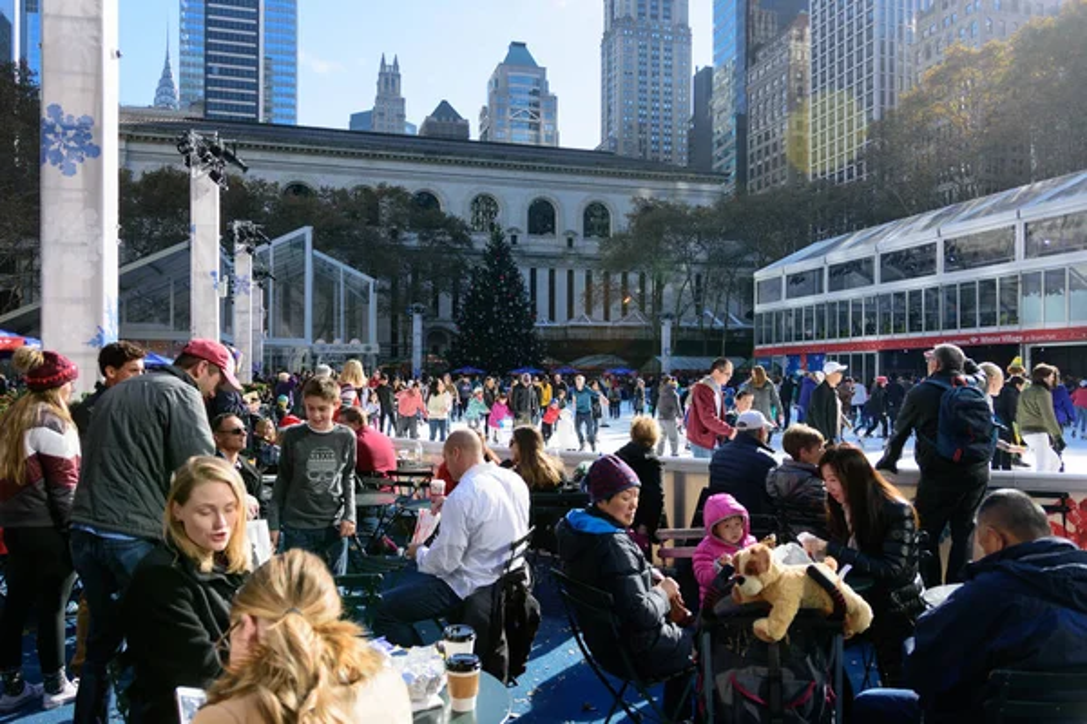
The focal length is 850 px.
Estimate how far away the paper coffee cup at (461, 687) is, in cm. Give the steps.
Edge pixels: (463, 653), (465, 713)
Actual size ≈ 18.6 cm
Size in pixels = √((465 − 463)² + (713 − 653)²) = 60 px
Depth = focal length × actual size ÷ size in pixels = 850 × 18.6 ÷ 60 = 263.5 cm
